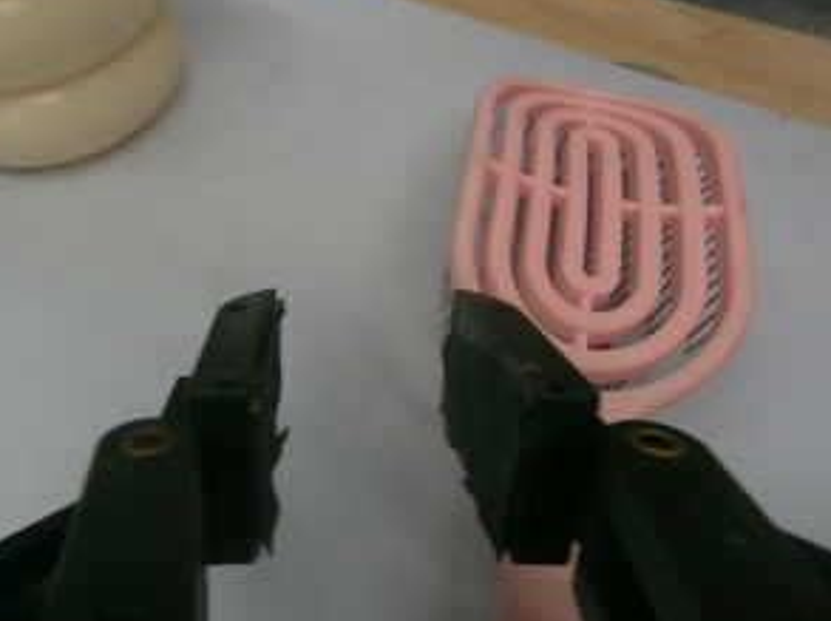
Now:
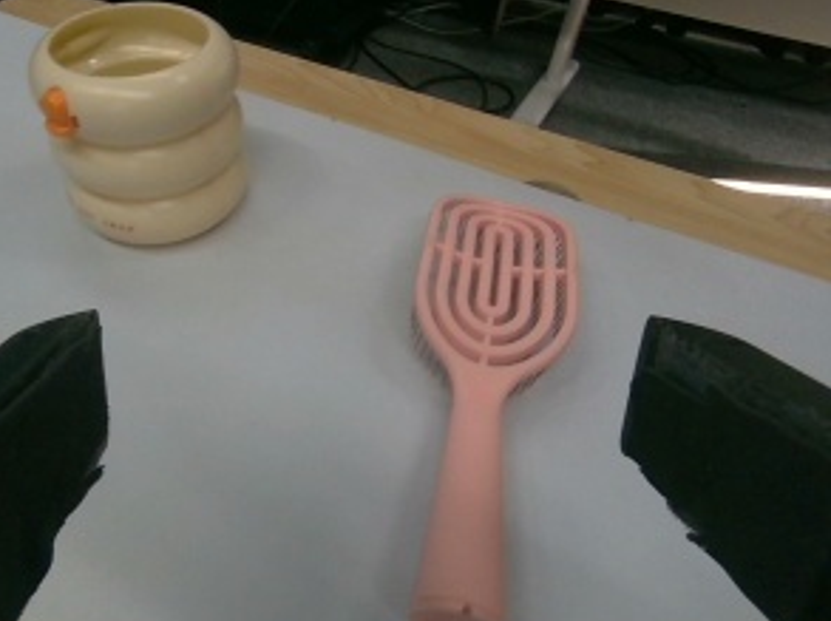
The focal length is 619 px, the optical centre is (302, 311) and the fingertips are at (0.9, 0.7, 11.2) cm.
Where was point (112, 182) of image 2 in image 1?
out of view
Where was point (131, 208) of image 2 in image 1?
out of view
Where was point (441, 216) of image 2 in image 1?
[493, 114]
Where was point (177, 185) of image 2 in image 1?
[58, 63]
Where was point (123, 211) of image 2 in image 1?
out of view
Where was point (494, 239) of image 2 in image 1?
[587, 153]
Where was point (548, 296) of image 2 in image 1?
[693, 257]
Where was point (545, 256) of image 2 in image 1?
[681, 183]
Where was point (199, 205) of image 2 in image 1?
[104, 99]
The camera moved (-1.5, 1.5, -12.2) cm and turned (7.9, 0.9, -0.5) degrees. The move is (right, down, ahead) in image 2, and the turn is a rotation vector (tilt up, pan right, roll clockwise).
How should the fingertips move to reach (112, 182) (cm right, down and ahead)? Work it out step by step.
Match in image 1: out of view, so can't triangulate
Depth ≈ 30.5 cm
Right of the camera = (x − centre x) × depth / focal length = (112 − 302) × 30.5 / 619 = -9.4 cm
Down from the camera = (y − centre y) × depth / focal length = (182 − 311) × 30.5 / 619 = -6.4 cm
Offset = (right, down, depth) − fingertips = (-9.4, -6.4, 30.5) − (0.9, 0.7, 11.2) = (-10.3, -7.1, 19.3) cm
Between the fingers? no
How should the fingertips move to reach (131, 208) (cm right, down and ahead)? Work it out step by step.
Match in image 1: out of view, so can't triangulate
Depth ≈ 31.9 cm
Right of the camera = (x − centre x) × depth / focal length = (131 − 302) × 31.9 / 619 = -8.8 cm
Down from the camera = (y − centre y) × depth / focal length = (208 − 311) × 31.9 / 619 = -5.3 cm
Offset = (right, down, depth) − fingertips = (-8.8, -5.3, 31.9) − (0.9, 0.7, 11.2) = (-9.7, -6.0, 20.7) cm
Between the fingers? no
